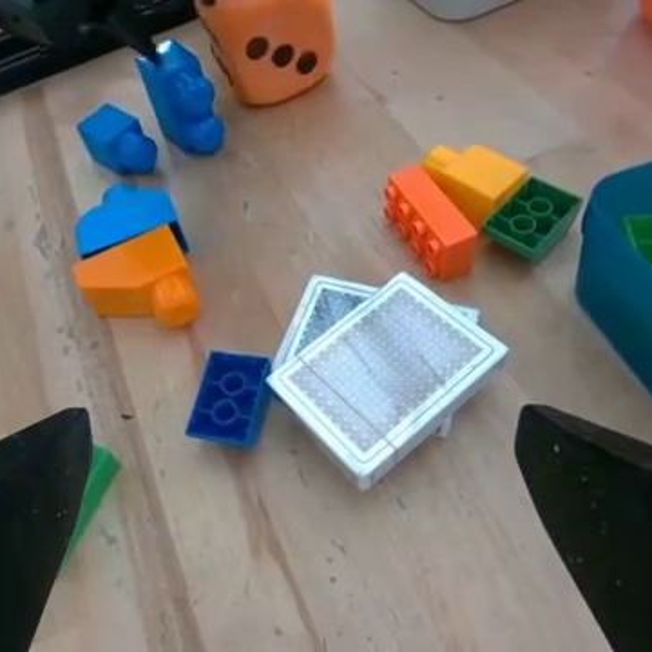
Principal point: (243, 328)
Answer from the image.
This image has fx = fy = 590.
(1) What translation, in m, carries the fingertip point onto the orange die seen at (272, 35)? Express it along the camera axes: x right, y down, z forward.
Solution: (0.009, -0.223, 0.296)
